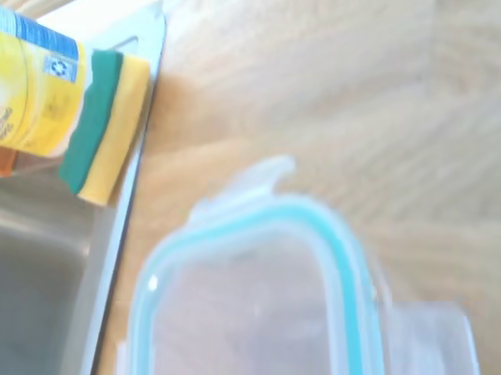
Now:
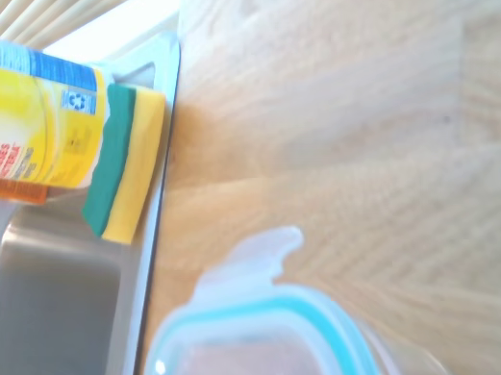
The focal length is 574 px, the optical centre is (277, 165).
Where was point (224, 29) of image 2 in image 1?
[212, 4]
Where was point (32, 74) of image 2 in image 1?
[17, 36]
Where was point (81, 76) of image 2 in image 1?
[63, 44]
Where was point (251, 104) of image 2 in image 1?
[235, 72]
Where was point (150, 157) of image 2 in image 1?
[131, 121]
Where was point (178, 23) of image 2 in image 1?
[163, 0]
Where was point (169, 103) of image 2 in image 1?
[153, 73]
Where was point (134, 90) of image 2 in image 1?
[121, 54]
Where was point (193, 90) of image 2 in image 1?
[178, 61]
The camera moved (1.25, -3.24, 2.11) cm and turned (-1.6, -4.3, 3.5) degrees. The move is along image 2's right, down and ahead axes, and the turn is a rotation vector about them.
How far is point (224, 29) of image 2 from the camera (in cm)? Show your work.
Same point in image 1: (212, 4)
Lens distortion: small
With the camera's turn undone = (212, 4) rotated by (1.6, 4.3, -3.5) degrees = (245, -9)
Shift in y = -9 − 29 = -38 px
Pixels from centre = -9 − 165 = -174 px
Depth = (focal length × move down − pixels from centre × move ahead) ÷ shift = (574 × (-3.24) − (-174) × 2.11) ÷ (-38) = (-1859.76 − (-367.14)) ÷ (-38) = -1492.62 ÷ (-38) = 39.3 cm
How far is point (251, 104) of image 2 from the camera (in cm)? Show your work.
Same point in image 1: (235, 72)
Lens distortion: small
With the camera's turn undone = (235, 72) rotated by (1.6, 4.3, -3.5) degrees = (272, 57)
Shift in y = 57 − 104 = -47 px
Pixels from centre = 57 − 165 = -108 px
Depth = (focal length × move down − pixels from centre × move ahead) ÷ shift = (574 × (-3.24) − (-108) × 2.11) ÷ (-47) = (-1859.76 − (-227.88)) ÷ (-47) = -1631.88 ÷ (-47) = 34.7 cm
